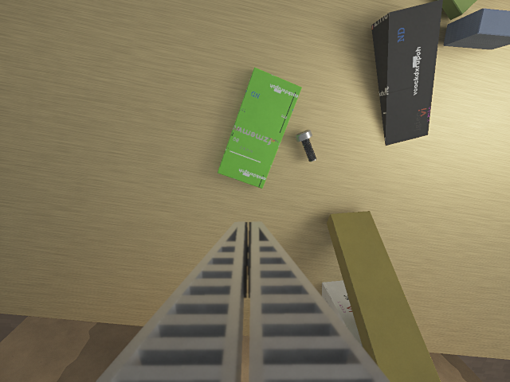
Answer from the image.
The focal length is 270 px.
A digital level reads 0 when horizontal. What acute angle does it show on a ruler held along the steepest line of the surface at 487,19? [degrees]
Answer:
0
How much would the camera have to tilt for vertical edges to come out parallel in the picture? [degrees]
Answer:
75
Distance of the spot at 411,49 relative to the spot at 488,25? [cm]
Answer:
7
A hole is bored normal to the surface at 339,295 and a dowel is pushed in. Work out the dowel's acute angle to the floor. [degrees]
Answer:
0
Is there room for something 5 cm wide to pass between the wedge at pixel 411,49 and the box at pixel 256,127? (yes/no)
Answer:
Yes.
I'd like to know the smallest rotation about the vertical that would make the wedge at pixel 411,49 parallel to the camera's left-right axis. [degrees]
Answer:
76
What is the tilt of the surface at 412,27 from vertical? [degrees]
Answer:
75
